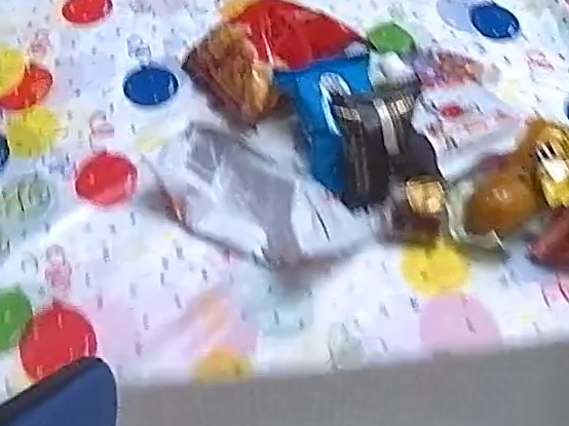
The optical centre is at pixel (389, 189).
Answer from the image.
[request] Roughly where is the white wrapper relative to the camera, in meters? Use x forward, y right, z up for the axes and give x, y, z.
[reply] (0.425, -0.072, -0.001)
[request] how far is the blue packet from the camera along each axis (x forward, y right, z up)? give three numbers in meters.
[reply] (0.463, -0.030, 0.058)
